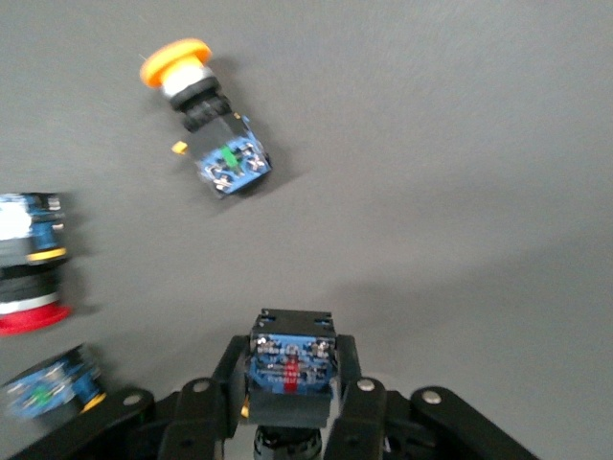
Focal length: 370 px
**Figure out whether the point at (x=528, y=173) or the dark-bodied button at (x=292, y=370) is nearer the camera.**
Looks like the dark-bodied button at (x=292, y=370).

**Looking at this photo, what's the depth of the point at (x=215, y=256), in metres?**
Its depth is about 0.233 metres.

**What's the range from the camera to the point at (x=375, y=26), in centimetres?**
About 21.4 centimetres.

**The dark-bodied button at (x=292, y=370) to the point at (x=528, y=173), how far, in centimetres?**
Best guess: 19.1 centimetres.

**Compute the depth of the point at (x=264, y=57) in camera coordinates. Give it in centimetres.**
Estimated at 21.5 centimetres.

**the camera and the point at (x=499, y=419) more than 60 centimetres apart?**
No

